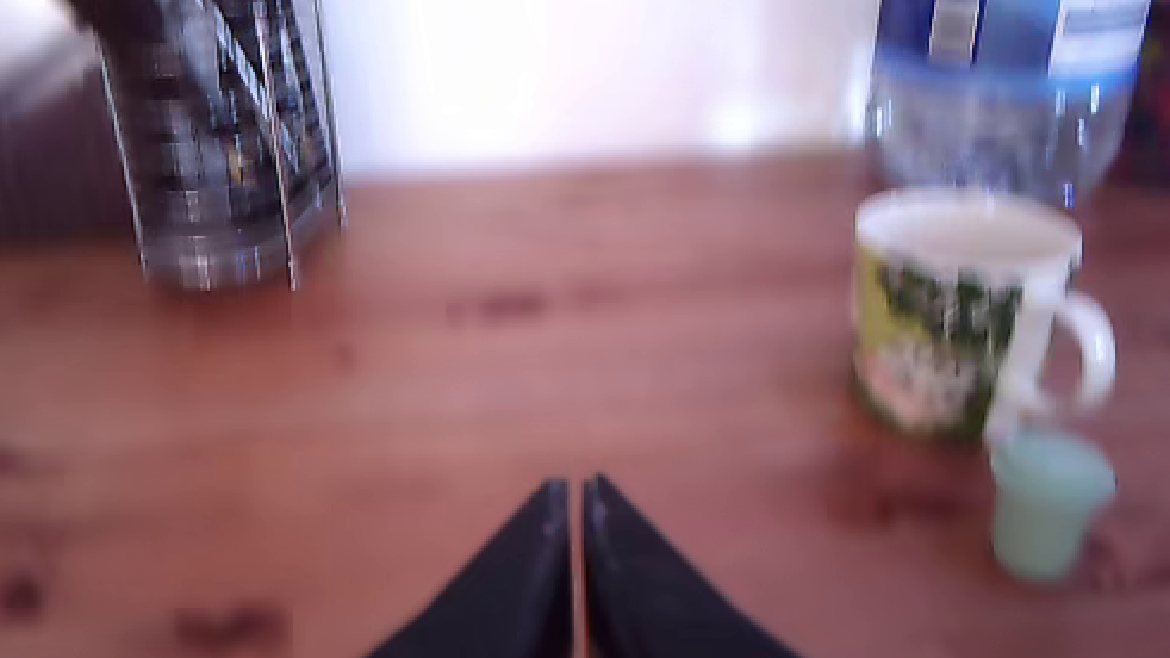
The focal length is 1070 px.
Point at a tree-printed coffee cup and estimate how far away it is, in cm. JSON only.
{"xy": [963, 270], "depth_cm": 39.5}
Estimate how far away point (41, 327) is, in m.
0.528
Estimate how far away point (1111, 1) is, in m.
0.601
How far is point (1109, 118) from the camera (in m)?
0.639
